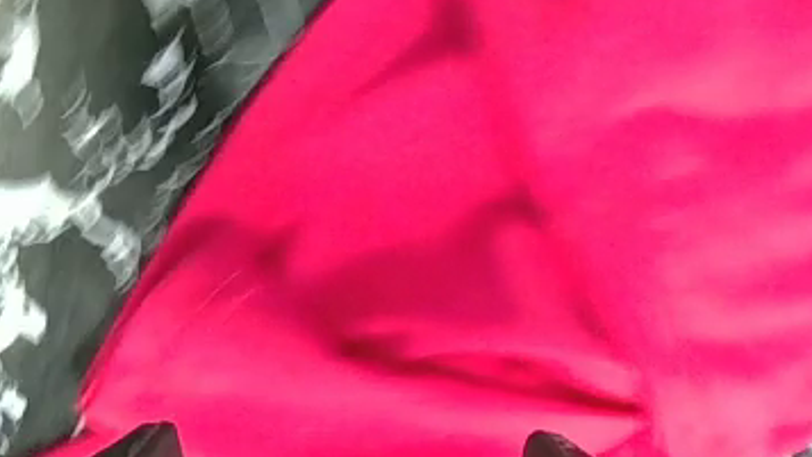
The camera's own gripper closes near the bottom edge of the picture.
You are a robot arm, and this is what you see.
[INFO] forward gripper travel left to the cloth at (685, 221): 4.3 inches
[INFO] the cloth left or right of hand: right
